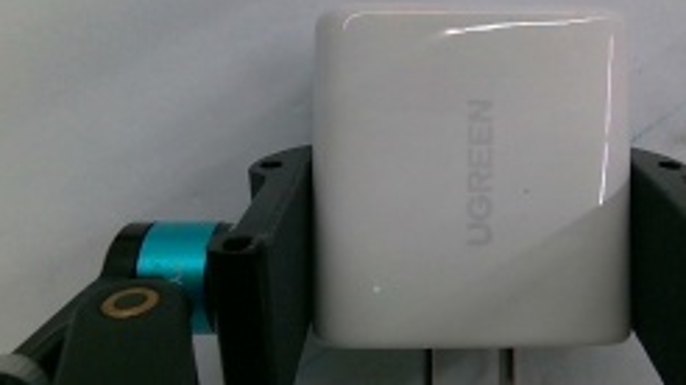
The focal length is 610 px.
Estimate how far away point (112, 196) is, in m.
0.106
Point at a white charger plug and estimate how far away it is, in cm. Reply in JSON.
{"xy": [472, 143], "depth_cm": 7.7}
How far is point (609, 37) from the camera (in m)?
0.079
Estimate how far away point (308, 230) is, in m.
0.082
